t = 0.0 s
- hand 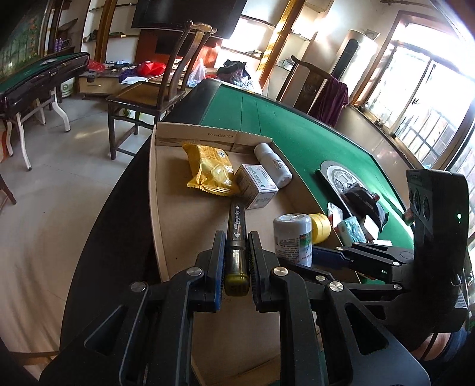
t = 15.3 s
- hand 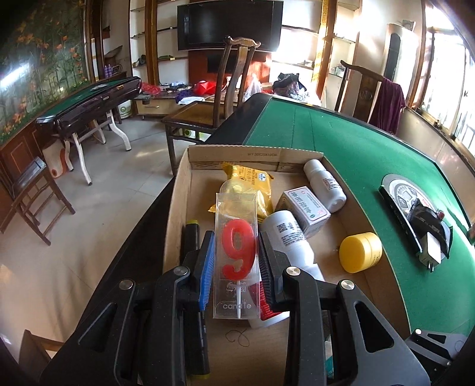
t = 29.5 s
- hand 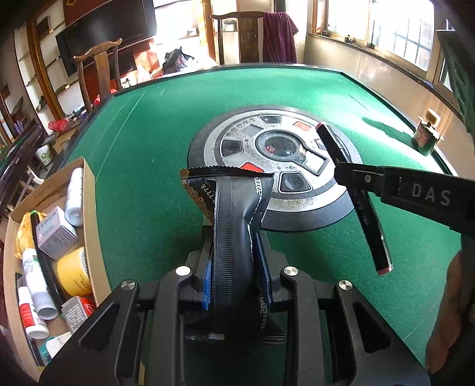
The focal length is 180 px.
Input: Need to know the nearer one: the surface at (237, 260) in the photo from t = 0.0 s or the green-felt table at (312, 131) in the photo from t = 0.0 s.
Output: The surface at (237, 260) in the photo from t = 0.0 s is closer to the camera.
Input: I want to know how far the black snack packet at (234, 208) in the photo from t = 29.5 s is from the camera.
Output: The black snack packet at (234, 208) in the photo from t = 29.5 s sits about 0.11m away.
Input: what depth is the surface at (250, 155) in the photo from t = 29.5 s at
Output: Approximately 0.22m.
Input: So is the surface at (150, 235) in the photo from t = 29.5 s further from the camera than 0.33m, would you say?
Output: no
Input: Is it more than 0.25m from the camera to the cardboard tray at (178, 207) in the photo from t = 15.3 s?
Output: no
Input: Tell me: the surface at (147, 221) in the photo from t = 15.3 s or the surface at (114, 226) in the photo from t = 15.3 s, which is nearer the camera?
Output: Pretty sure it's the surface at (147, 221) in the photo from t = 15.3 s.
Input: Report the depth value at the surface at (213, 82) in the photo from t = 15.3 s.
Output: Around 1.95m.
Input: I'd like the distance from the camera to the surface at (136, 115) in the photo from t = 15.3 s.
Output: I'd estimate 2.29m.
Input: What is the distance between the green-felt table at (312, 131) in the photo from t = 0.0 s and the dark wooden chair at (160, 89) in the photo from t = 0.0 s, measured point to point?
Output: 0.77m or so.
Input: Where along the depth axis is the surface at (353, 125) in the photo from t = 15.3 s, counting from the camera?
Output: 0.51m, roughly.
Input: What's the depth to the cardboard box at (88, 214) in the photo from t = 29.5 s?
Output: Close to 0.15m.
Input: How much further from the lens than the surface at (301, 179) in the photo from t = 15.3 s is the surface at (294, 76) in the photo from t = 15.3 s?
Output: The surface at (294, 76) in the photo from t = 15.3 s sits 1.21m further back.
